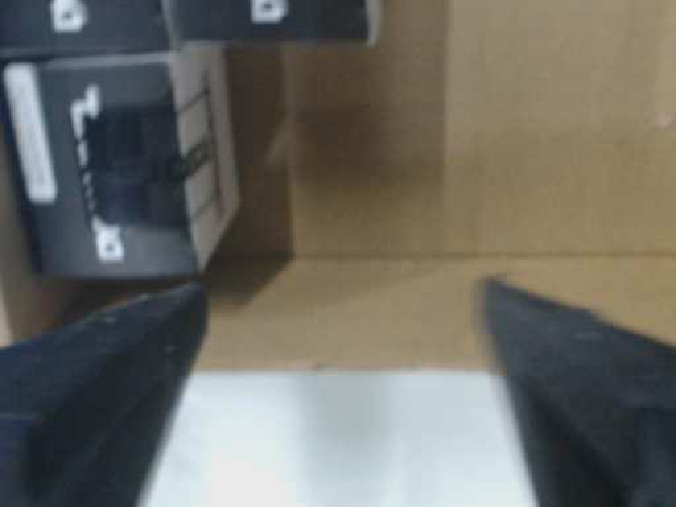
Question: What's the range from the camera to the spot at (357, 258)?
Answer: around 288 mm

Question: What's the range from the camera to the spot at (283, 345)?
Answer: around 242 mm

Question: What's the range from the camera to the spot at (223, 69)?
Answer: around 263 mm

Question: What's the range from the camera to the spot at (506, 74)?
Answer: around 261 mm

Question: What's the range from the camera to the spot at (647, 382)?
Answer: around 99 mm

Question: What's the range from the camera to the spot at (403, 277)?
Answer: around 276 mm

